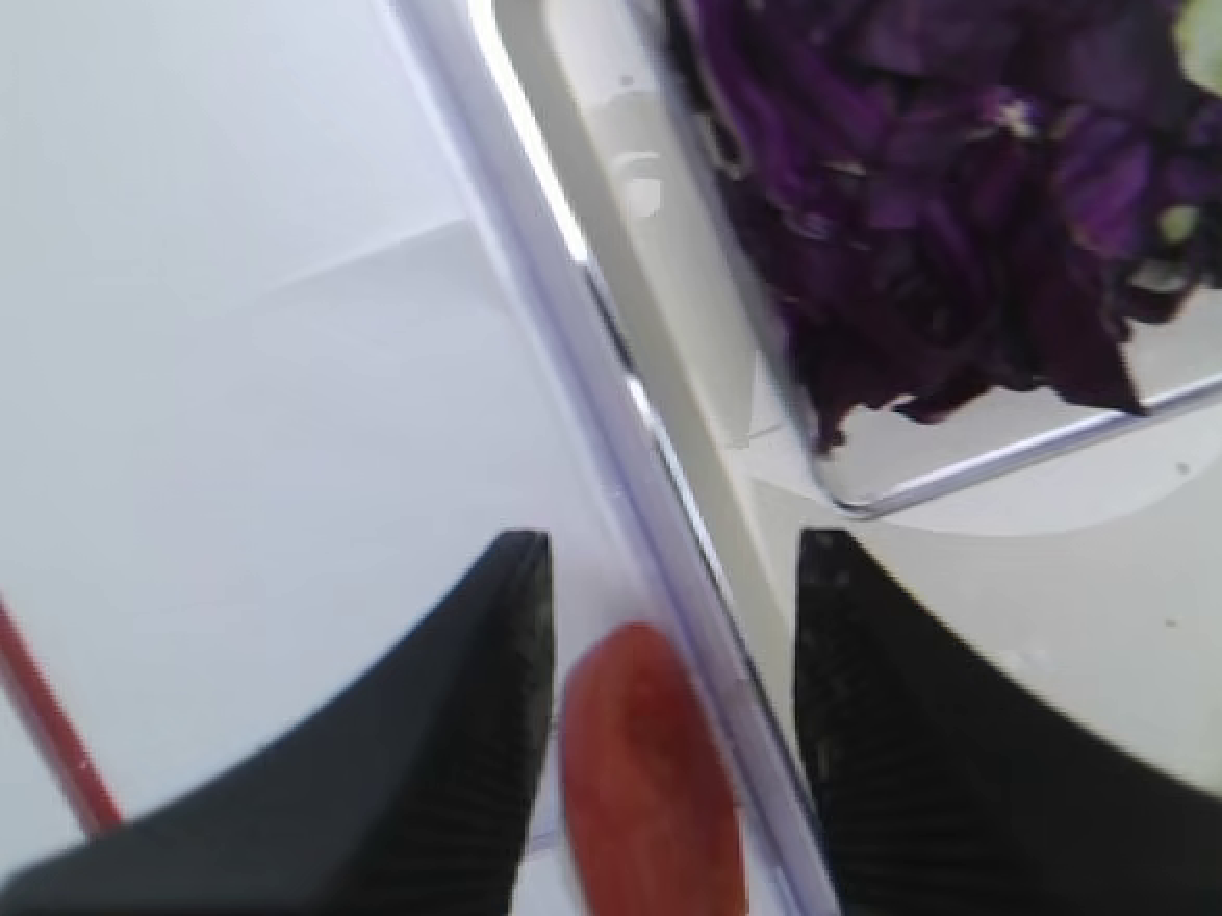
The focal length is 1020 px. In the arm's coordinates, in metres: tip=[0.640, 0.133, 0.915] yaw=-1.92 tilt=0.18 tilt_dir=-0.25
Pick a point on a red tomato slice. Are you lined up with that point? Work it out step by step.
Red tomato slice: pixel (650, 810)
Spot straight below the gripper: (678, 392)
Offset right in the image ≈ -0.006 m
Offset up in the image ≈ -0.078 m
Image right, in the arm's axes = (cos(yaw), sin(yaw)) = (cos(-1.92), sin(-1.92)) = (-0.342, -0.940)
Image up, in the arm's axes = (-sin(yaw), cos(yaw)) = (0.940, -0.342)
Move = offset right × image right + offset up × image up = -0.006 × (-0.342, -0.940) + (-0.078) × (0.940, -0.342) = (-0.071, 0.032) m
Target = tip + move = (0.640, 0.133) + (-0.071, 0.032) = (0.569, 0.165) m
Length of the move = √((-0.071)² + 0.032²) = 0.078 m
Lined up (within 0.02 m)? 0.078 ≥ 0.02, so no
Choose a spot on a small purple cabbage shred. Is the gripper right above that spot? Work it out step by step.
Small purple cabbage shred: pixel (960, 115)
Spot straight below the gripper: (678, 392)
Offset right in the image ≈ 0.057 m
Offset up in the image ≈ 0.061 m
Image right, in the arm's axes = (cos(yaw), sin(yaw)) = (cos(-1.92), sin(-1.92)) = (-0.342, -0.940)
Image up, in the arm's axes = (-sin(yaw), cos(yaw)) = (0.940, -0.342)
Move = offset right × image right + offset up × image up = 0.057 × (-0.342, -0.940) + 0.061 × (0.940, -0.342) = (0.038, -0.074) m
Target = tip + move = (0.640, 0.133) + (0.038, -0.074) = (0.678, 0.059) m
Length of the move = √(0.038² + (-0.074)²) = 0.083 m
Lined up (within 0.02 m)? 0.083 ≥ 0.02, so no
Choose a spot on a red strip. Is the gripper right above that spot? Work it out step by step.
Red strip: pixel (26, 685)
Spot straight below the gripper: (678, 392)
Offset right in the image ≈ -0.170 m
Offset up in the image ≈ -0.081 m
Image right, in the arm's axes = (cos(yaw), sin(yaw)) = (cos(-1.92), sin(-1.92)) = (-0.342, -0.940)
Image up, in the arm's axes = (-sin(yaw), cos(yaw)) = (0.940, -0.342)
Move = offset right × image right + offset up × image up = -0.170 × (-0.342, -0.940) + (-0.081) × (0.940, -0.342) = (-0.018, 0.188) m
Target = tip + move = (0.640, 0.133) + (-0.018, 0.188) = (0.622, 0.321) m
Length of the move = √((-0.018)² + 0.188²) = 0.189 m
Lined up (within 0.02 m)? 0.189 ≥ 0.02, so no
